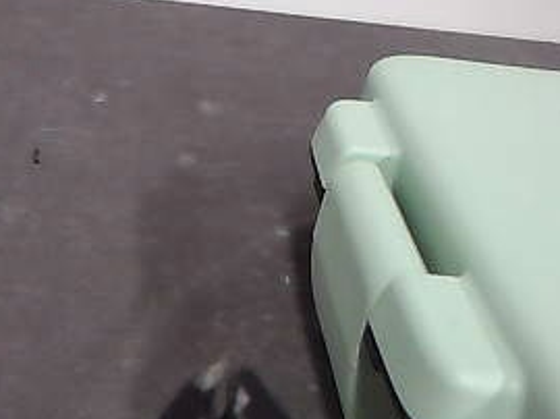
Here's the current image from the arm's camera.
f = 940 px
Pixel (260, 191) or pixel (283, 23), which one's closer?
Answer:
It looks like pixel (260, 191) is nearer.
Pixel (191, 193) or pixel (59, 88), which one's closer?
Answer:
It looks like pixel (191, 193) is nearer.
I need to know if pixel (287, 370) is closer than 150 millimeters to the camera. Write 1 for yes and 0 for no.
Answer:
0
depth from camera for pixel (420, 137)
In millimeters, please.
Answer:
Roughly 344 millimeters from the viewpoint.
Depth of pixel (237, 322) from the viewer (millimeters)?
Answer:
Its depth is about 369 millimeters.
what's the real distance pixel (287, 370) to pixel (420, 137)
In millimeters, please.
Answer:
About 98 millimeters apart.
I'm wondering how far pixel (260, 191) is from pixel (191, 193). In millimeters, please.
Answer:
roughly 35 millimeters
